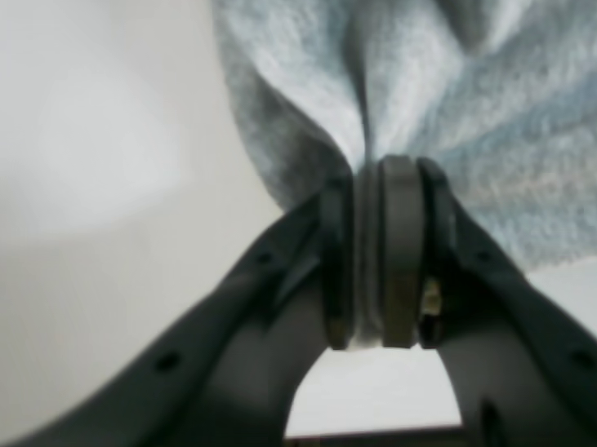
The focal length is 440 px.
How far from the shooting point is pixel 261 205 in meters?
0.177

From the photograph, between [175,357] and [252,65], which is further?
[252,65]

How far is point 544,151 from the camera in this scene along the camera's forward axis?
0.118 meters

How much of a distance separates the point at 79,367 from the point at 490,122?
0.778 ft

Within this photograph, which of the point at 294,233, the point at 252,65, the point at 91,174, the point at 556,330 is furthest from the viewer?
the point at 91,174

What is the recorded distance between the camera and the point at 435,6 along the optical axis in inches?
4.69

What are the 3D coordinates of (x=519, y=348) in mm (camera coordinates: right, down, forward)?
(32, 19, 61)

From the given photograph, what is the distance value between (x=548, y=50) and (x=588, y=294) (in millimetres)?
76

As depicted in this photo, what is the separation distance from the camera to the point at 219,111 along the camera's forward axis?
0.173 meters

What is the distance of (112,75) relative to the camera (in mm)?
189

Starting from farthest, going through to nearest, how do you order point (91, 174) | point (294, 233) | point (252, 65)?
point (91, 174) > point (252, 65) > point (294, 233)

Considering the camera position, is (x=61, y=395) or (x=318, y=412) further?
(x=61, y=395)

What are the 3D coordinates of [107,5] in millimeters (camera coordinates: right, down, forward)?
(-70, -82, 181)

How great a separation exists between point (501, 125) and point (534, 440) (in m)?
0.090

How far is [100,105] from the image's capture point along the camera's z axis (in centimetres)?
19.7

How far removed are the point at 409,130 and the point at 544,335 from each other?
3.05 inches

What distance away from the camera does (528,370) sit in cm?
5.8

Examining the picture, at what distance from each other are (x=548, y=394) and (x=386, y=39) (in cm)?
10.1

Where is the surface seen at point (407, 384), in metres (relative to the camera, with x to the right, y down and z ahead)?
(0.043, 0.064, 0.172)

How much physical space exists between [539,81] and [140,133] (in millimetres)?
151

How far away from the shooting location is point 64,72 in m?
0.200

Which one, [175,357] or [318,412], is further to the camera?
[318,412]

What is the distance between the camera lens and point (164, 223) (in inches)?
7.90
